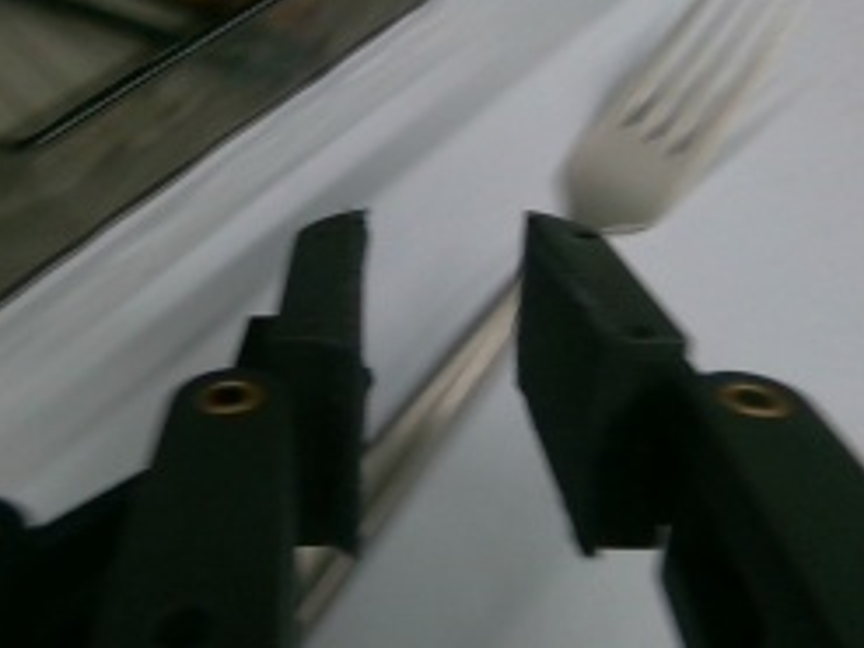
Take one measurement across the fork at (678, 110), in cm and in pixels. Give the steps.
Actual size ≈ 2.4 cm
Edge pixels: (636, 78), (720, 142)
Size in the image = √((720 - 636)² + (142 - 78)²) = 106 px
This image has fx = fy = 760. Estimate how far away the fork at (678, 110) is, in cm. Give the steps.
Distance from the camera = focal length × actual size / size in the image = 760 × 2.4 / 106 = 17.2 cm
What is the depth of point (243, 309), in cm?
14.8
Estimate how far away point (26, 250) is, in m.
0.140
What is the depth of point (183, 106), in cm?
14.7
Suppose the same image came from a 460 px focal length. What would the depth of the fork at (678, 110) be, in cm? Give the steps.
Distance from the camera = focal length × actual size / size in the image = 460 × 2.4 / 106 = 10.4 cm
